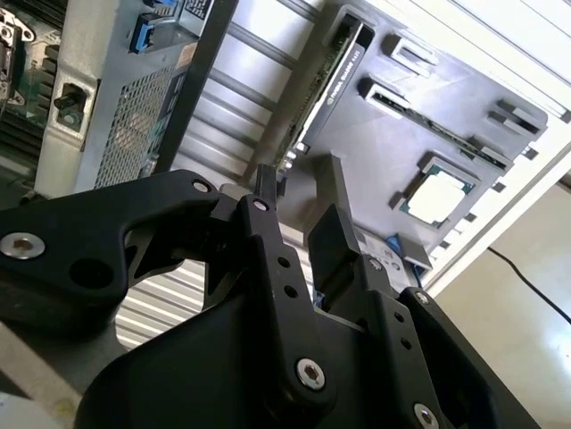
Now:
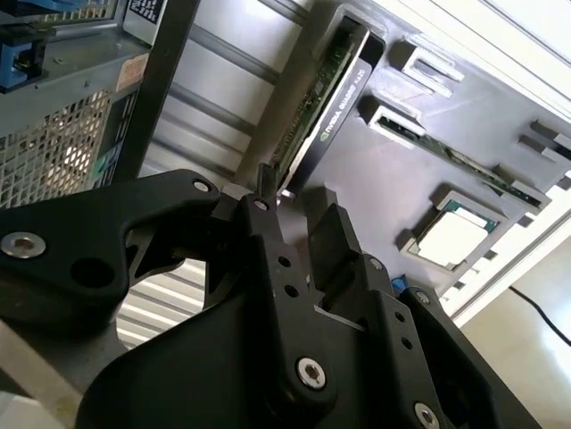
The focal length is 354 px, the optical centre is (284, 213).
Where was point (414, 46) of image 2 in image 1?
[400, 37]
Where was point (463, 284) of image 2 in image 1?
[448, 244]
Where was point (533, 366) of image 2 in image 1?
[536, 365]
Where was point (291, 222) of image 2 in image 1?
[300, 185]
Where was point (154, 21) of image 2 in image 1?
[203, 18]
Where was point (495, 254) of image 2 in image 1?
[475, 216]
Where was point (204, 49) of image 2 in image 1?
[238, 41]
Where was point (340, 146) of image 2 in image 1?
[343, 118]
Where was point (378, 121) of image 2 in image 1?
[373, 96]
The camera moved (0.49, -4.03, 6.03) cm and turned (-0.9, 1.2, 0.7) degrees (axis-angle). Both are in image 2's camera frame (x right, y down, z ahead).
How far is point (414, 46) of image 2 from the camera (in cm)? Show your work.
Match in image 1: (400, 37)
Lens distortion: small
With the camera's turn undone = (400, 37) rotated by (0.9, -1.2, -0.7) degrees = (391, 30)
Shift in x = 391 - 414 = -23 px
Pixels from centre = 391 - 284 = 107 px
Depth = (focal length × move right - pixels from centre × move ahead) / shift = (354 × 0.49 - 107 × 6.03) / (-23) = (173.46 - 645.21) / (-23) = -471.75 / (-23) = 20.5 cm
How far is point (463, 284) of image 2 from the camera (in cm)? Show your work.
Match in image 1: (448, 244)
Lens distortion: small
With the camera's turn undone = (448, 244) rotated by (0.9, -1.2, -0.7) degrees = (439, 236)
Shift in y = 236 - 284 = -48 px
Pixels from centre = 236 - 213 = 23 px
Depth = (focal length × move down - pixels from centre × move ahead) / shift = (354 × (-4.03) - 23 × 6.03) / (-48) = (-1426.62 - 138.69) / (-48) = -1565.31 / (-48) = 32.6 cm
